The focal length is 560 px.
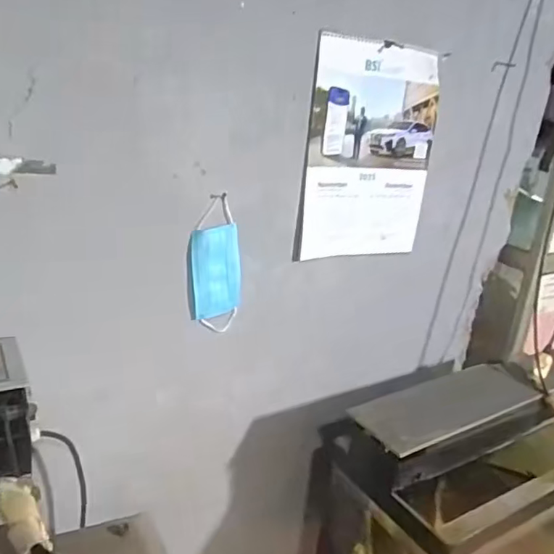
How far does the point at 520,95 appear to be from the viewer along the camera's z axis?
4.420ft

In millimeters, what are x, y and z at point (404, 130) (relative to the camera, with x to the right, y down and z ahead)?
(262, -302, 1154)

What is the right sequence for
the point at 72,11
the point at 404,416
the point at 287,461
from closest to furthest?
the point at 72,11 < the point at 404,416 < the point at 287,461

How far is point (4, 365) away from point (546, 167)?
131.2 cm

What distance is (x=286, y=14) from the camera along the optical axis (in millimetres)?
940

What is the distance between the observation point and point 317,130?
42.03 inches

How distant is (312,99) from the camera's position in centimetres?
103.6

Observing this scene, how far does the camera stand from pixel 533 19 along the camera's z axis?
1284mm

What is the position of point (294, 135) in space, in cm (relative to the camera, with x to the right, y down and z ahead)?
(3.1, -25.8, 102.6)

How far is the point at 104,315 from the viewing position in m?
0.97

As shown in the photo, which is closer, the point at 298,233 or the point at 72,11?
the point at 72,11

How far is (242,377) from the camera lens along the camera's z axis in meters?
1.16

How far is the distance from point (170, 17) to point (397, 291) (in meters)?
0.86

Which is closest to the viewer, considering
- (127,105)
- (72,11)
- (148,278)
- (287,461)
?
(72,11)

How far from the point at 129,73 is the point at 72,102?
0.324 ft

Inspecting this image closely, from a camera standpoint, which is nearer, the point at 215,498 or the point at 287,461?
the point at 215,498

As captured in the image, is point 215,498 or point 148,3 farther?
point 215,498

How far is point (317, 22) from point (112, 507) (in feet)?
3.06

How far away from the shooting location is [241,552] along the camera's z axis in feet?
5.60

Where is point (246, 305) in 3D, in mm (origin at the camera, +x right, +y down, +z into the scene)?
(-60, 56, 1098)

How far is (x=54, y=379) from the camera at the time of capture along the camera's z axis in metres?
0.95

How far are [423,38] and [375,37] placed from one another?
0.472ft

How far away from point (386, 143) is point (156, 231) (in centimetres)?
50.7
